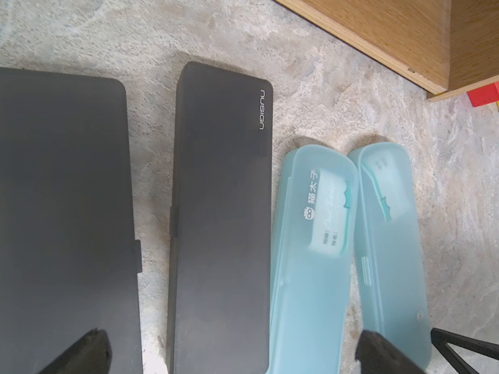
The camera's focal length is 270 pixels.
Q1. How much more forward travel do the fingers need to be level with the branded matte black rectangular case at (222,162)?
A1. Close to 10.6 cm.

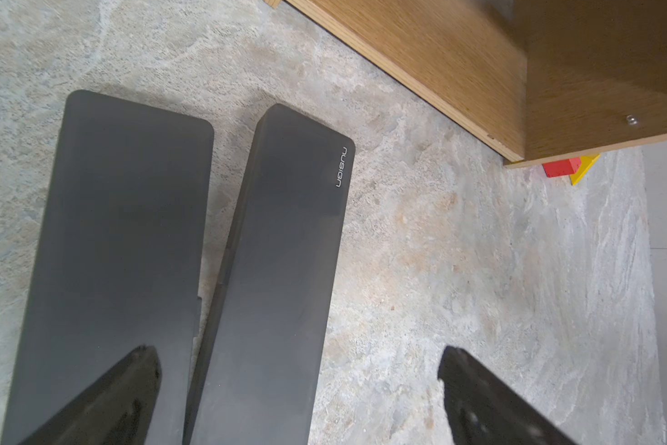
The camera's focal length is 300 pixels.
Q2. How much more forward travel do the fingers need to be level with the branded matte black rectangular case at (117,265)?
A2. Close to 4.7 cm.

